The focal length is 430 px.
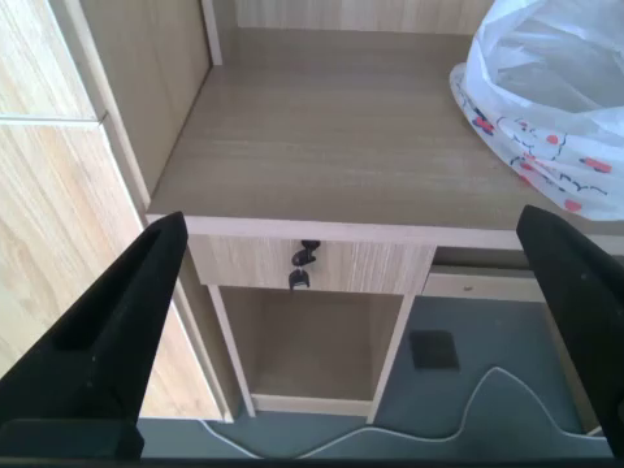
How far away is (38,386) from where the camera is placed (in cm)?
7.2

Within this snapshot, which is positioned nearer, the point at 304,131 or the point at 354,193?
the point at 354,193

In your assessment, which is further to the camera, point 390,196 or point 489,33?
point 489,33

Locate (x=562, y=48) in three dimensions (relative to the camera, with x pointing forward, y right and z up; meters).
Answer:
(0.614, 0.358, 0.265)

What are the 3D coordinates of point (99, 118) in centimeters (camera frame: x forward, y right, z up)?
(38.1, -19.0, 10.2)

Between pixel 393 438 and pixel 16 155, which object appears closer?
pixel 16 155

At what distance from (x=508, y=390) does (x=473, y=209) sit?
2.615 feet

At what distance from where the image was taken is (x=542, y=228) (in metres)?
0.118

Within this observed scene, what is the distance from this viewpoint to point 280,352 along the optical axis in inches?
38.34

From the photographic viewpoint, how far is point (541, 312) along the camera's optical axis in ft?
3.986

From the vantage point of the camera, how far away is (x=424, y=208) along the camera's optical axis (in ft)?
1.552

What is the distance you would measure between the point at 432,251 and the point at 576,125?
0.195 m

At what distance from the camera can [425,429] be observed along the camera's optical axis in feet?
3.300

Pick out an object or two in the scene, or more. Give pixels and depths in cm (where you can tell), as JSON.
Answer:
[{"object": "bag", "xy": [584, 103]}, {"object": "key", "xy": [300, 256], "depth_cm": 49.5}]

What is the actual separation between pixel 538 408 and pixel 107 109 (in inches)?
44.58

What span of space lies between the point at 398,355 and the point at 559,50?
786 millimetres

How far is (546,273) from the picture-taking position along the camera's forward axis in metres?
0.116

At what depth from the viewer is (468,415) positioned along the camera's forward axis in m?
1.030
